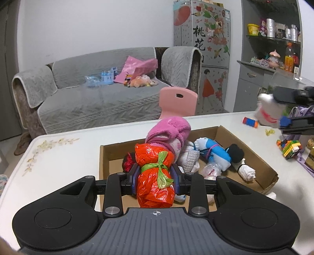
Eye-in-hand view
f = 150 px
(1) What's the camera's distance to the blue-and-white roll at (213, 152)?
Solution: 11.7 in, roughly.
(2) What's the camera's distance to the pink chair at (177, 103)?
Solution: 36.7 in, roughly.
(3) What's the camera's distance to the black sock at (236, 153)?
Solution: 11.2 in, roughly.
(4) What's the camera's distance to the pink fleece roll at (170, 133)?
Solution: 9.0 in, roughly.
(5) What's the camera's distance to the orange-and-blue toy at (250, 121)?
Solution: 19.3 in, roughly.
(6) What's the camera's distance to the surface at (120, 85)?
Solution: 47.8 in, roughly.
